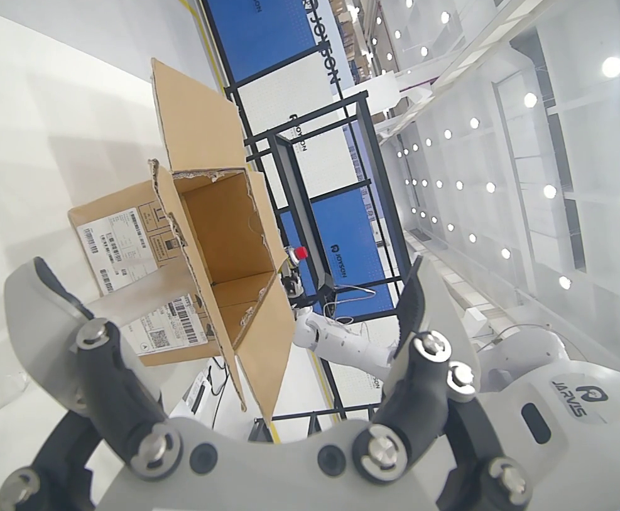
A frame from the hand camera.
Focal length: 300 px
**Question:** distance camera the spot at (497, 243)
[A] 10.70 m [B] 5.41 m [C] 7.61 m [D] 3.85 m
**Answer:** B

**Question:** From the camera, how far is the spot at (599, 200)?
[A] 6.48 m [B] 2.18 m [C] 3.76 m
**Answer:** C

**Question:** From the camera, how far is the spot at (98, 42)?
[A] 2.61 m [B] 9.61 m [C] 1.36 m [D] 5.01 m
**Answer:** C

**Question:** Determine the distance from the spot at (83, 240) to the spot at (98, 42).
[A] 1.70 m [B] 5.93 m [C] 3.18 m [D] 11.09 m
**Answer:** A

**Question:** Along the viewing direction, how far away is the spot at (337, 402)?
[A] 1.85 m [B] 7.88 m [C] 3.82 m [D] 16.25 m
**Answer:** C

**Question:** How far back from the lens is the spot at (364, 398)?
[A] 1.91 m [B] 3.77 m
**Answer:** B

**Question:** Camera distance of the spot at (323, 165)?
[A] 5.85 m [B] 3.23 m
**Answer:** B

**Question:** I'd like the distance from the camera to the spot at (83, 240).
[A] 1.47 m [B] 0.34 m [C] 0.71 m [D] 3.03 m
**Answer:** B

